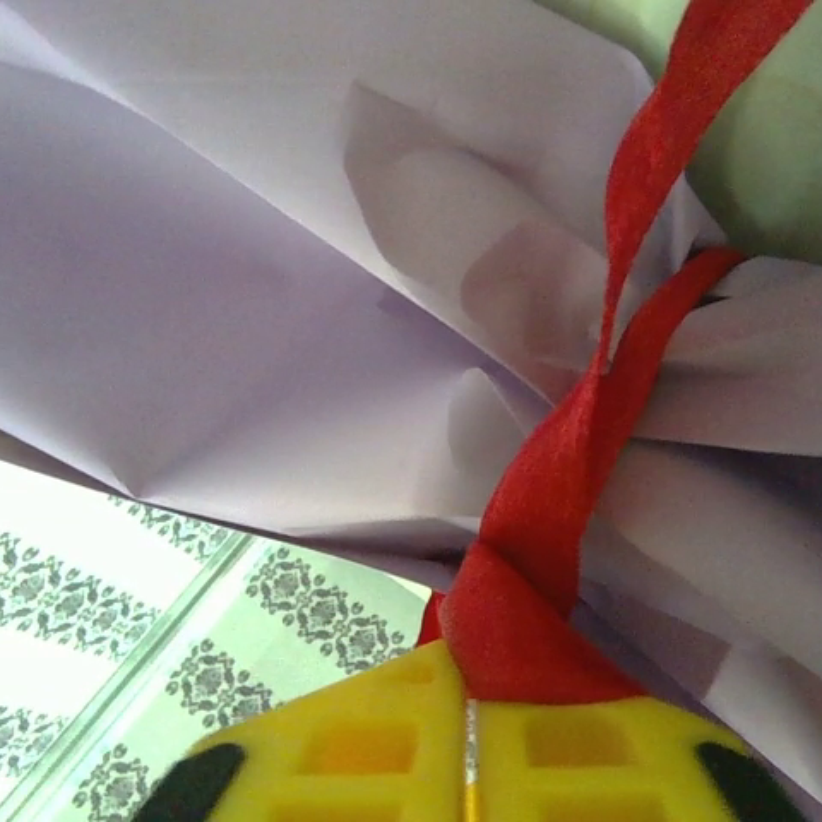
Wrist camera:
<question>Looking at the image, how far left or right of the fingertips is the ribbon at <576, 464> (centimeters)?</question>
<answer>It's 1.2 centimeters to the right.</answer>
